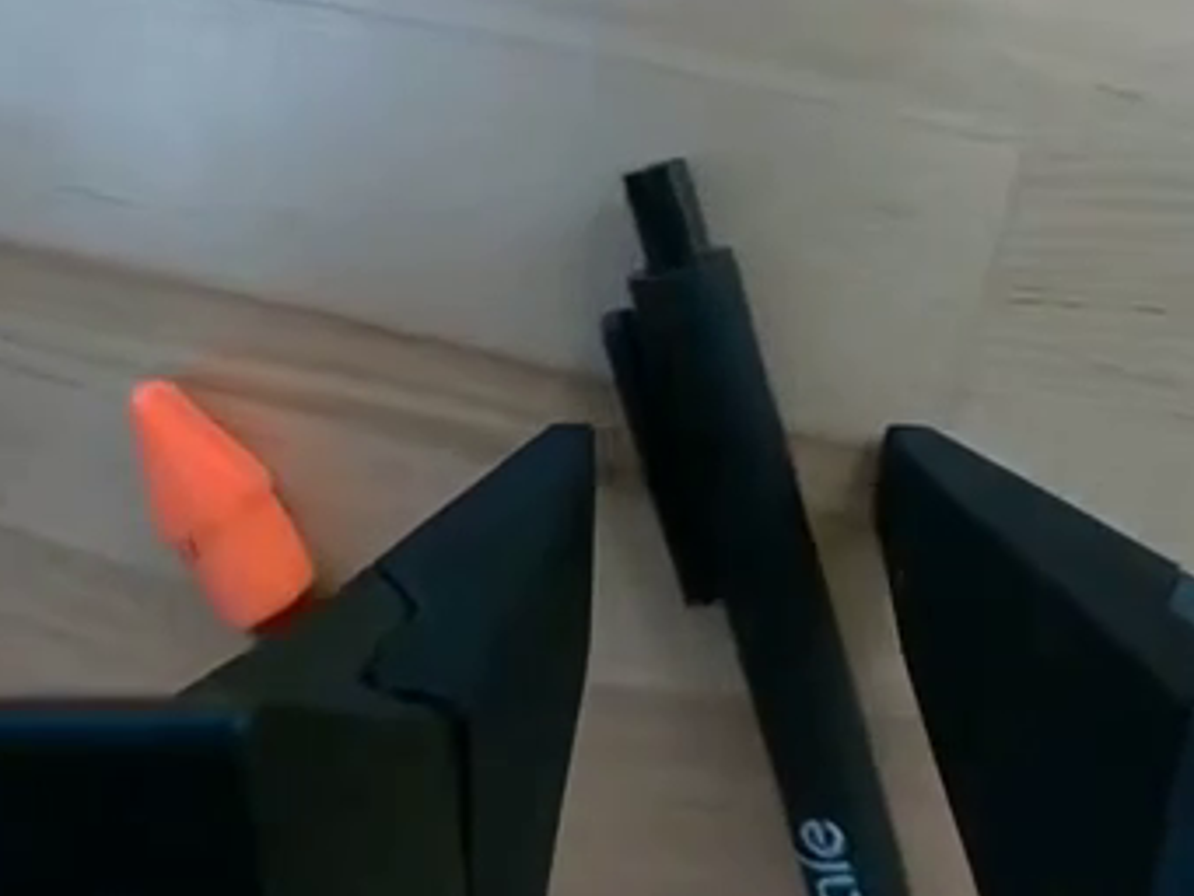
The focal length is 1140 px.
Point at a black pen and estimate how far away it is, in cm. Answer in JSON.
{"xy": [719, 488], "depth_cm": 10.5}
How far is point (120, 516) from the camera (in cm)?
11.5
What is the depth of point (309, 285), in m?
0.11
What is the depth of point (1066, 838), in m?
0.07
